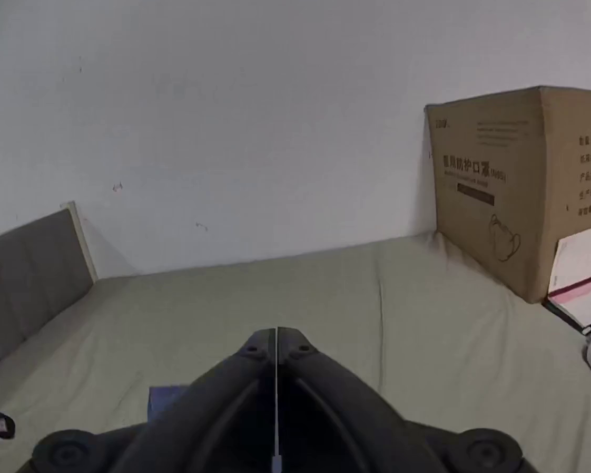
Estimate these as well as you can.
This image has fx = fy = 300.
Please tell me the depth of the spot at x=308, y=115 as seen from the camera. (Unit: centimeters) It's about 100.9 cm away.
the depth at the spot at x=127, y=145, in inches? The depth is 40.1 in.
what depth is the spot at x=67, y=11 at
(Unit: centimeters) 79.7 cm.
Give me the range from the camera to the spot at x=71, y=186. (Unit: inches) Maybe 41.8 in.
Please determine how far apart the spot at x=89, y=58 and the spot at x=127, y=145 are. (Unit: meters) Roughly 0.437 m.
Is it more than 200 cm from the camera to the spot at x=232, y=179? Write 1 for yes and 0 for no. 0
